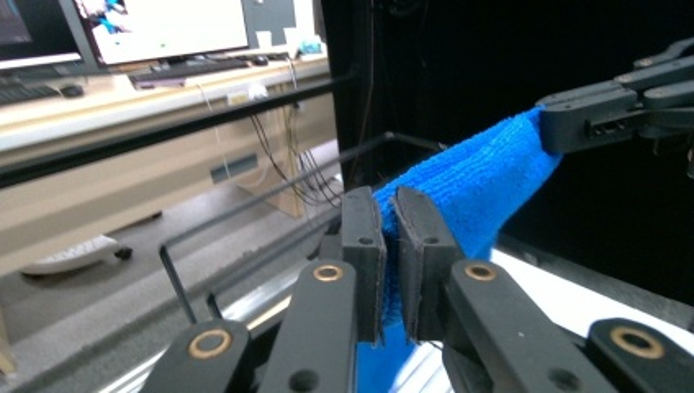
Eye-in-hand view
Query: Please tell me the depth of the point at (203, 251) as seen from the camera. Give it in inches.
Result: Roughly 64in.
Query: Compute the depth of the point at (31, 244) in camera coordinates. Give it in inches.
Result: Roughly 42in.
Query: Could you estimate how far the point at (280, 159) is from the camera? Give it in inches.
Result: Roughly 64in.
Query: Which is the closer of the two, the point at (169, 293) or the point at (557, 45)?
Result: The point at (557, 45).
Query: Which lies at a shorter distance from the camera: the point at (590, 103) or the point at (663, 256)?
Result: The point at (590, 103).
Query: I need the actual distance from the point at (663, 256) to the point at (203, 251), not the on-screen one. Give it in inches.
Result: Roughly 67in.
Query: Based on this photo, what's the distance between the point at (590, 103) and the point at (557, 45)? Give it in inches.
Result: Roughly 43in.
Query: dist the point at (169, 293) to the point at (31, 244)? Give it in inches.
Result: Roughly 19in.
